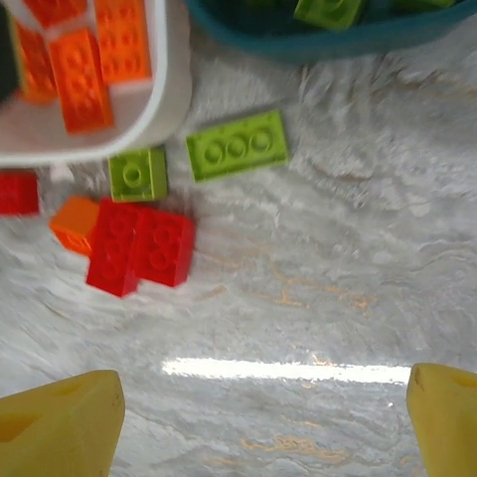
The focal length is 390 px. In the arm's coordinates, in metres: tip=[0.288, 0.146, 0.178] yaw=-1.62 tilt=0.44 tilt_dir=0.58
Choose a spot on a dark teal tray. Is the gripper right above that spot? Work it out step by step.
Dark teal tray: pixel (338, 44)
Going straight down, the gripper lands at: (331, 270)
Error right in the picture ≈ 0.009 m
Error up in the picture ≈ 0.118 m
Picture right, in the arm's axes = (cos(yaw), sin(yaw)) = (cos(-1.62), sin(-1.62)) = (-0.049, -0.999)
Picture up, in the arm's axes = (-sin(yaw), cos(yaw)) = (0.999, -0.049)
Move = error right × picture right + error up × picture up = 0.009 × (-0.049, -0.999) + 0.118 × (0.999, -0.049) = (0.117, -0.015) m
Target = tip + move = (0.288, 0.146) + (0.117, -0.015) = (0.405, 0.131) m
Distance to move = √(0.117² + (-0.015)²) = 0.118 m
Lined up (within 0.02 m)? 0.118 ≥ 0.02, so no
